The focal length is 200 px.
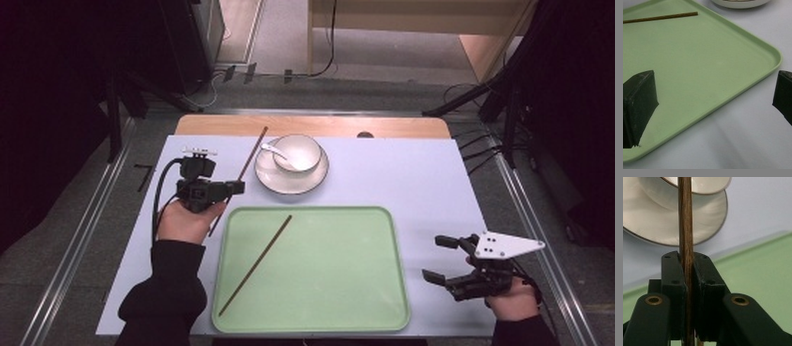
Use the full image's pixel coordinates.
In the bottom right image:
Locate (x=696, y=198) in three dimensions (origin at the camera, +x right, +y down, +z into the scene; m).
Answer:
(-0.012, -0.067, 0.220)

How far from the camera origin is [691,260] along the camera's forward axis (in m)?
0.10

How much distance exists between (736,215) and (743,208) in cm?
2.5

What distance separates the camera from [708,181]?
26.8 centimetres

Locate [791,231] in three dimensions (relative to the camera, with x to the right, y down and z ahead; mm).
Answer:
(135, -50, 374)

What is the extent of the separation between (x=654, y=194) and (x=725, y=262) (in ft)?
0.43

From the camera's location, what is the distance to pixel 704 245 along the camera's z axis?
28.7cm

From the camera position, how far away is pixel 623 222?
8.88 inches

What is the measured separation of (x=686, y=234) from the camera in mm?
97

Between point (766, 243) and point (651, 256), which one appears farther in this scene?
point (766, 243)

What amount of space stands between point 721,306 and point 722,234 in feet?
0.79

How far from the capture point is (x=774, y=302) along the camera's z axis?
30.5 centimetres

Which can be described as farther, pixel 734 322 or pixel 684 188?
pixel 684 188

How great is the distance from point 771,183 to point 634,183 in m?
0.28

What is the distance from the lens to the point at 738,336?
0.06m

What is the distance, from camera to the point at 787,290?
0.33 meters

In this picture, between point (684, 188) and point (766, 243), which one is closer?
point (684, 188)
